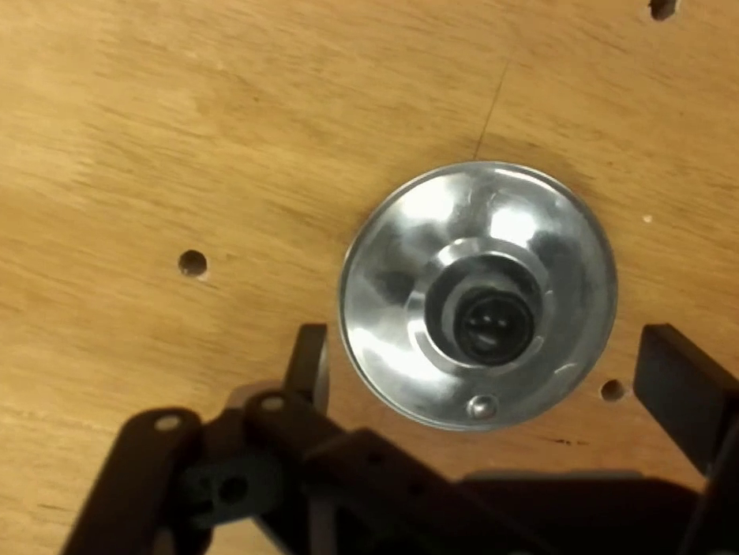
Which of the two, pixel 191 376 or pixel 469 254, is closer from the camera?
pixel 469 254

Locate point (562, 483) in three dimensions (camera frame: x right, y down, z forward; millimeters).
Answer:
(32, 34, 94)

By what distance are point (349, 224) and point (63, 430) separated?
5.08 inches

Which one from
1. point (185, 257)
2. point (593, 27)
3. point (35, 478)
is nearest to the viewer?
point (593, 27)

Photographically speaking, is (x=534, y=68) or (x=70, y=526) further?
(x=70, y=526)

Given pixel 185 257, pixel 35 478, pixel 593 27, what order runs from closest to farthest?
1. pixel 593 27
2. pixel 185 257
3. pixel 35 478

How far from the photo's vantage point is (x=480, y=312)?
169mm

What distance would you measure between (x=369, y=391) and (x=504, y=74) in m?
0.115

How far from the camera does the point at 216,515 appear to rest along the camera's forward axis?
0.112 meters

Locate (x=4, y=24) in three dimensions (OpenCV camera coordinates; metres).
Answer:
(-0.109, -0.075, 0.176)

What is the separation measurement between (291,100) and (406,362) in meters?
0.091

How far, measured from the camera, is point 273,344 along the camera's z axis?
204 millimetres

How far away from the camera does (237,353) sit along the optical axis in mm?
205

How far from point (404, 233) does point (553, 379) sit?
70 millimetres

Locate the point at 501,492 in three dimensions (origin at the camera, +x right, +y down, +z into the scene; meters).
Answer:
(0.021, 0.034, 0.090)

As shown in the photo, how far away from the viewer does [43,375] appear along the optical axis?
0.680 ft

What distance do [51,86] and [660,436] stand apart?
0.241 m

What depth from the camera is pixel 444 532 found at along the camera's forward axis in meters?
0.073

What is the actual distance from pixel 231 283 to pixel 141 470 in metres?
0.109

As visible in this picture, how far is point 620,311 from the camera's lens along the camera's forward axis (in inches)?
7.86

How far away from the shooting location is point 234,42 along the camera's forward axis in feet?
0.575

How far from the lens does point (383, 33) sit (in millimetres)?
174

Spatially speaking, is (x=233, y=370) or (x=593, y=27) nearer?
(x=593, y=27)
